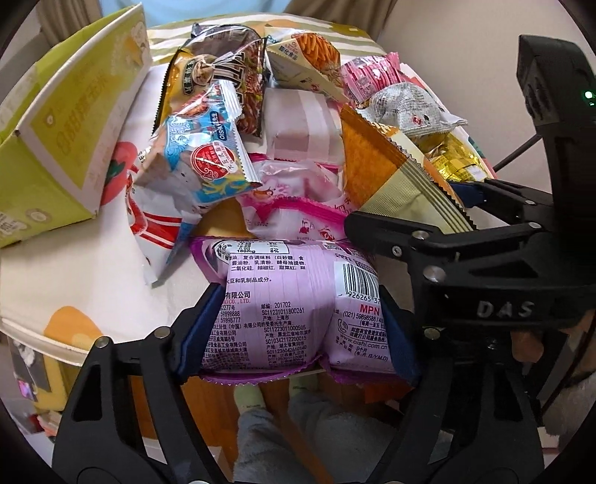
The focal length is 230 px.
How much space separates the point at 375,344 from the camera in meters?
0.087

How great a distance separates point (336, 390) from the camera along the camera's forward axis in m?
0.700

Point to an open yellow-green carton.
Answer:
[74, 111]

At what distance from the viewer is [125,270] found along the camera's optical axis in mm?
141

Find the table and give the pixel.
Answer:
(85, 276)

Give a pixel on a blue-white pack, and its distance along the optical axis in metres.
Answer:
[208,156], 0.115 metres

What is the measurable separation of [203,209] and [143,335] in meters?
0.102

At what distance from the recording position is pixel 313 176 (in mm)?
147

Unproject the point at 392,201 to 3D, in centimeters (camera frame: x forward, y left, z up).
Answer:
(10.6, -4.6, 1.3)

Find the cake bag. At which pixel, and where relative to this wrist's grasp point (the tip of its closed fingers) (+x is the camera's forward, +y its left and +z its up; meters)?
(376, 164), offset (-0.029, -0.037, 0.065)

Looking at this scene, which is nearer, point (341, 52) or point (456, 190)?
point (456, 190)

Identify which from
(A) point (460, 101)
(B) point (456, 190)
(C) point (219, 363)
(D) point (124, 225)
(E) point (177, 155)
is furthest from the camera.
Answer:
(A) point (460, 101)

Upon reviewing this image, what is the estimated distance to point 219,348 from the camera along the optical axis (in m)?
0.085

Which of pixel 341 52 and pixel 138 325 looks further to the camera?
pixel 341 52

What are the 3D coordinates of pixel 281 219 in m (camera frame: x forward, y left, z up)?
(0.141, 0.010, 0.006)

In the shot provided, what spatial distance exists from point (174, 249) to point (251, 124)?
0.129 metres

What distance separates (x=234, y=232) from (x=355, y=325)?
0.104m

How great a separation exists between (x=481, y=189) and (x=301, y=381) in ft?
2.573

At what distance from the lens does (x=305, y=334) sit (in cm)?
9.4

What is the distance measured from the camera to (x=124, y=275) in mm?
139

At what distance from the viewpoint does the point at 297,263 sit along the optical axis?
0.103 m

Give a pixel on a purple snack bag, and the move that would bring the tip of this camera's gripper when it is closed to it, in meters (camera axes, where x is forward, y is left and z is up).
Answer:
(290, 297), offset (-0.037, 0.003, 0.006)
